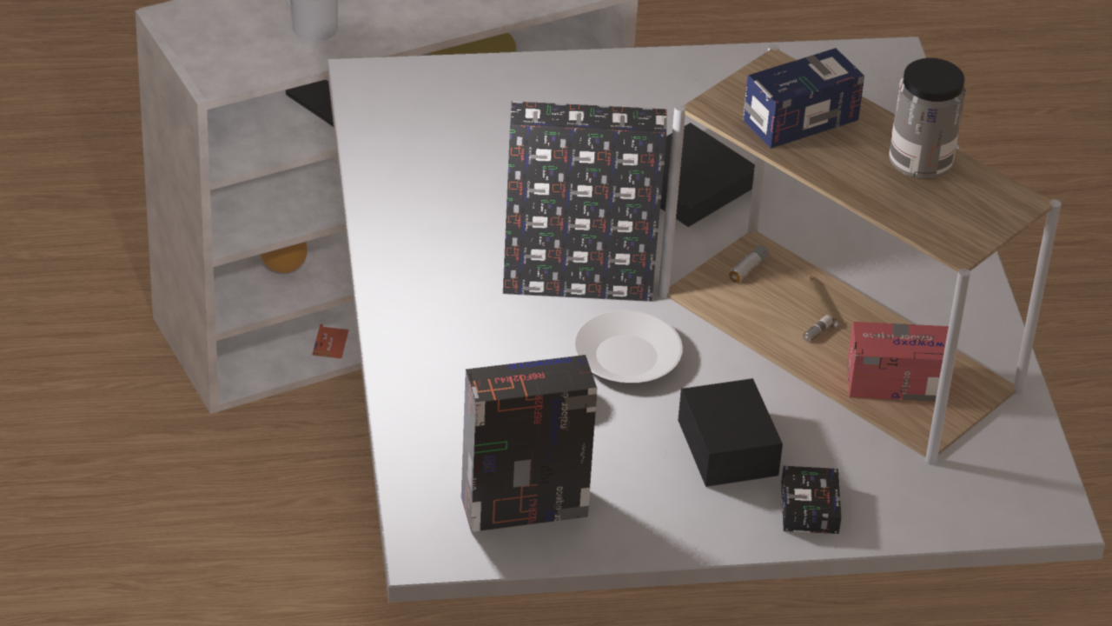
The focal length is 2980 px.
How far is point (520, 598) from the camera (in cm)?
493.1
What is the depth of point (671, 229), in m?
3.993
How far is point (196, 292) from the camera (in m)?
5.097
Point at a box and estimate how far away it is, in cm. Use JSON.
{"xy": [803, 97], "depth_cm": 378.2}
